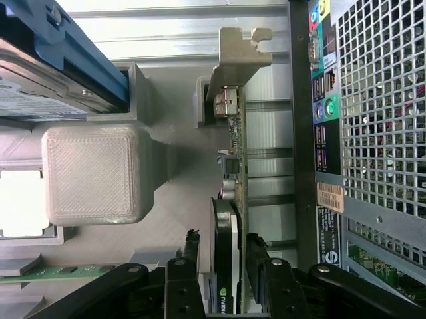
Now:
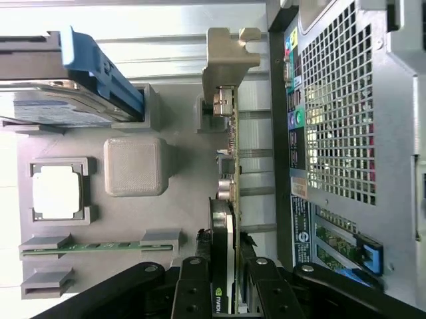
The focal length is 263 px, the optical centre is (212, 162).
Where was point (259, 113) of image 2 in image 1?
[276, 104]
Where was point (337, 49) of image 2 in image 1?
out of view
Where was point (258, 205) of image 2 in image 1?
[274, 217]
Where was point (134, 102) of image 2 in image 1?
[113, 84]
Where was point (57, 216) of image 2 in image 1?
[22, 234]
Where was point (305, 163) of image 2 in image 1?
[340, 165]
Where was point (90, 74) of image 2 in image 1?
[9, 12]
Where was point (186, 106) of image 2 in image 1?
[185, 94]
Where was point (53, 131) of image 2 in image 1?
[17, 126]
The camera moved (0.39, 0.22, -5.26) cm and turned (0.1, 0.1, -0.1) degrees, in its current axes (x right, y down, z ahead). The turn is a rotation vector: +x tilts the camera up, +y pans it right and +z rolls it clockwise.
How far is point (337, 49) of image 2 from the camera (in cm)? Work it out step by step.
In image 1: out of view, so can't triangulate
Estimated depth ~ 16.3 cm
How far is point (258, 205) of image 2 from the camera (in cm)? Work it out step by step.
In image 1: (274, 217)
Lens distortion: small
Without the rotation = (274, 217) rotated by (-0.1, -0.1, 0.1) degrees = (273, 218)
Parallax in x = 273 - 258 = 15 px
Pixels from centre = 273 - 212 = 61 px
Depth = (focal length * move right - pixels from centre * move ahead) / parallax = (263 * 0.39 - 61 * (-5.26)) / 15 = (102.57 - (-320.86)) / 15 = 423.43 / 15 = 28.2 cm
